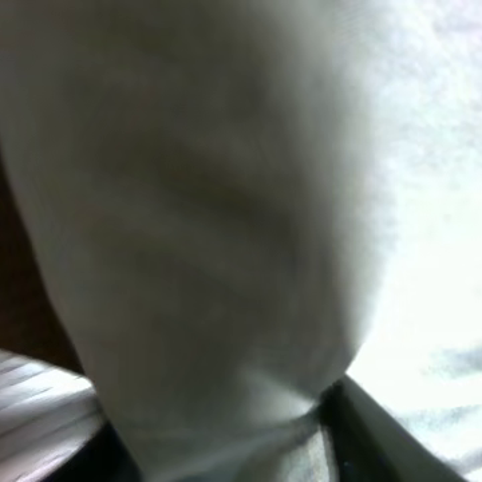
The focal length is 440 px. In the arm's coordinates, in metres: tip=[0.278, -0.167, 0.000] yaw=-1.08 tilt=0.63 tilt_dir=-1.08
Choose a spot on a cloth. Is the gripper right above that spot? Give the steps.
Cloth: at (324, 180)
Where the gripper would land: (245, 395)
Gap right in the image ≈ 0.026 m
Gap up in the image ≈ 0.043 m
Image right, in the arm's axes = (cos(yaw), sin(yaw)) = (cos(-1.08), sin(-1.08)) = (0.471, -0.882)
Image up, in the arm's axes = (-sin(yaw), cos(yaw)) = (0.882, 0.471)
Move = gap right × image right + gap up × image up = 0.026 × (0.471, -0.882) + 0.043 × (0.882, 0.471) = (0.050, -0.003) m
Goal = tip + move = (0.278, -0.167) + (0.050, -0.003) = (0.328, -0.170) m
Distance to move = √(0.050² + (-0.003)²) = 0.050 m
Lined up (within 0.02 m)? 0.050 ≥ 0.02, so no
